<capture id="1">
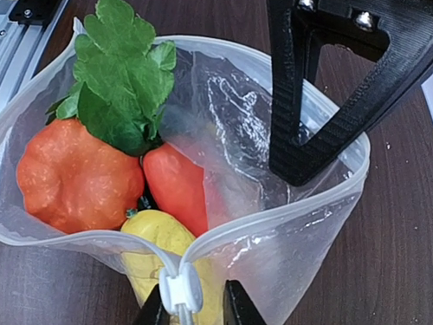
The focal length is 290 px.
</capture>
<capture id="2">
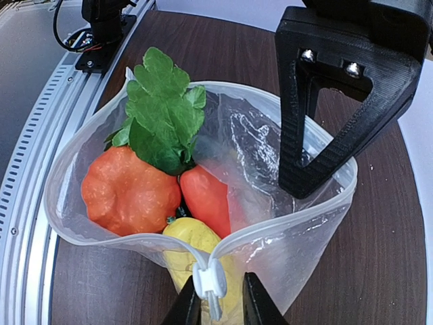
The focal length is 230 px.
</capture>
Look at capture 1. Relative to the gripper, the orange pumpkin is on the left.
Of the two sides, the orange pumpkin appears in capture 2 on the left.
